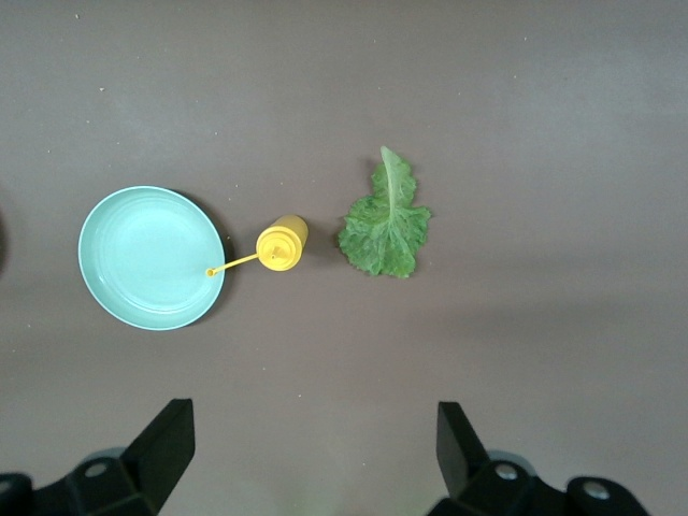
If the gripper moves 0.2 m in the direction it points, is it still short of the leaf at pixel <383, 235>, or not? True or false?
true

The leaf at pixel <383, 235> - up or down from the gripper's centerline in the wrist image?
up

What lateral correction lines the TCP up with the leaf at pixel <383, 235>, in m?
right: 0.063 m

